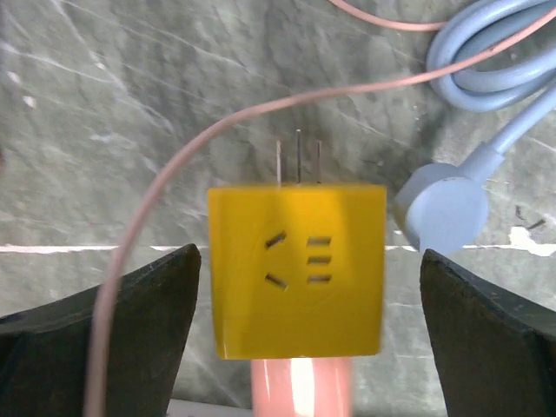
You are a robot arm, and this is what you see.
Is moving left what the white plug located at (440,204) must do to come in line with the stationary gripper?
Yes

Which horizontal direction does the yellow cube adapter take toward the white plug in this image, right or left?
Right

